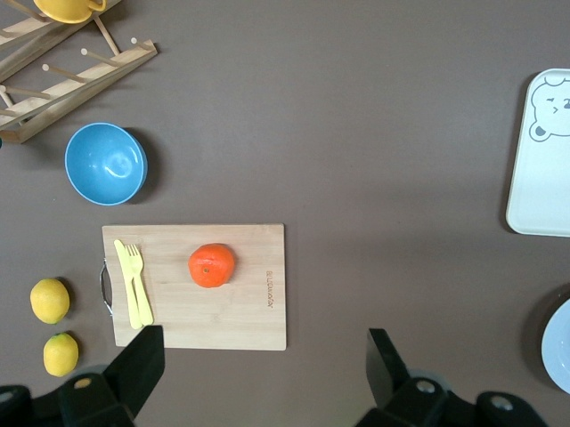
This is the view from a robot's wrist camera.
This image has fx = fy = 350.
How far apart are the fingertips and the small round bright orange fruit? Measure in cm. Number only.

41.3

